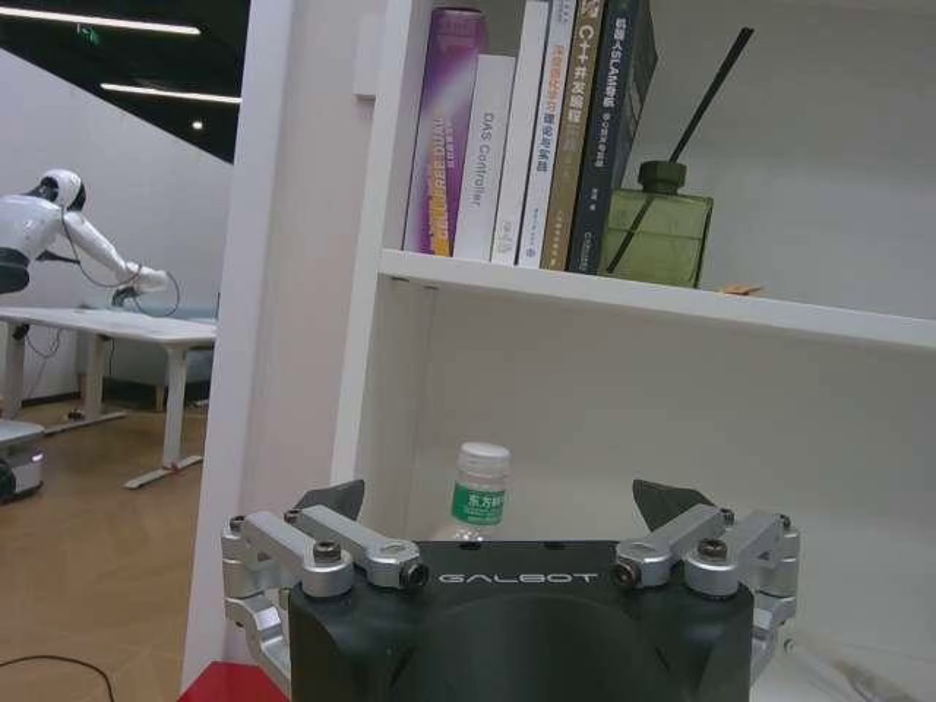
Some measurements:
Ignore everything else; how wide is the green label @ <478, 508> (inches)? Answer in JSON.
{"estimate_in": 1.1}

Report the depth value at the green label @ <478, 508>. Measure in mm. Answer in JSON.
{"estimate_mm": 440}

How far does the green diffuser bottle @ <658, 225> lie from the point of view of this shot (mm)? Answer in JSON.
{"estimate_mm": 499}

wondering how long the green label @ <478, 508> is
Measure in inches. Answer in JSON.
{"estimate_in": 1.6}

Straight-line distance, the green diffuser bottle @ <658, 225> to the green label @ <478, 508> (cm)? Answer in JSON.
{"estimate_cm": 28.5}

